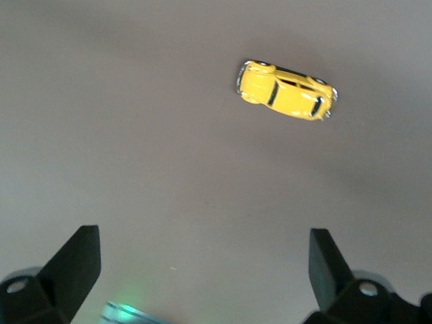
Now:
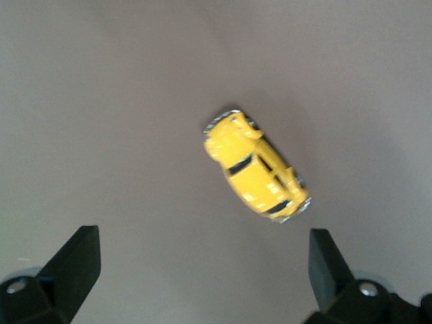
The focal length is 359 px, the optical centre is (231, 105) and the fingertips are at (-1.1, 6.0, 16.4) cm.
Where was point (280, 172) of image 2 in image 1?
[302, 82]
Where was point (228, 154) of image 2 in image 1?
[261, 93]
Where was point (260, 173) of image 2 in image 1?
[290, 90]
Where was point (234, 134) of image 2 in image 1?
[256, 77]
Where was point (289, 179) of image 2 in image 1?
[312, 83]
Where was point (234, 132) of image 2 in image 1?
[255, 76]
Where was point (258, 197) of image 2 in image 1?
[300, 109]
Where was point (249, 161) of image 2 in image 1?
[277, 86]
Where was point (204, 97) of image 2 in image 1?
[222, 67]
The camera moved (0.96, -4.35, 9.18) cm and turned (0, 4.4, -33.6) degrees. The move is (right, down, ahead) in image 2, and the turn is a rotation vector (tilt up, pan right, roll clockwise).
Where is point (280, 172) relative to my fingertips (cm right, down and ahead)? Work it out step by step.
Match in image 1: (302, 82)
Lens distortion: small
Corrected for the turn = (302, 82) rotated by (0, -4.4, 33.6) degrees = (276, 117)
Disparity in y = 117 - 172 = -55 px
Pixels from centre = 117 - 105 = 12 px
Depth = (focal length × move down - pixels from centre × move ahead) / disparity = (359 × (-4.35) - 12 × 9.18) / (-55) = (-1561.65 - 110.16) / (-55) = -1671.81 / (-55) = 30.4 cm
Right of the camera = (x - centre x) × depth / focal length = (280 - 231) × 30.4 / 359 = 4.1 cm
Down from the camera = (y - centre y) × depth / focal length = (172 - 105) × 30.4 / 359 = 5.7 cm
From the fingertips = (right, down, depth) - fingertips = (4.1, 5.7, 30.4) - (-1.1, 6.0, 16.4) = (5.2, -0.3, 14.0) cm
Is that point where the fingertips would close? no
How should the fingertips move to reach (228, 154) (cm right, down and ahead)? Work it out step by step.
Match in image 1: (261, 93)
Lens distortion: small
Corrected for the turn = (261, 93) rotated by (0, -4.4, 33.6) degrees = (237, 104)
Disparity in y = 104 - 154 = -50 px
Pixels from centre = 104 - 105 = -1 px
Depth = (focal length × move down - pixels from centre × move ahead) / disparity = (359 × (-4.35) - (-1) × 9.18) / (-50) = (-1561.65 - (-9.18)) / (-50) = -1552.47 / (-50) = 31.0 cm
Right of the camera = (x - centre x) × depth / focal length = (228 - 231) × 31.0 / 359 = -0.3 cm
Down from the camera = (y - centre y) × depth / focal length = (154 - 105) × 31.0 / 359 = 4.2 cm
From the fingertips = (right, down, depth) - fingertips = (-0.3, 4.2, 31.0) - (-1.1, 6.0, 16.4) = (0.8, -1.8, 14.6) cm
Is that point where the fingertips would close? no
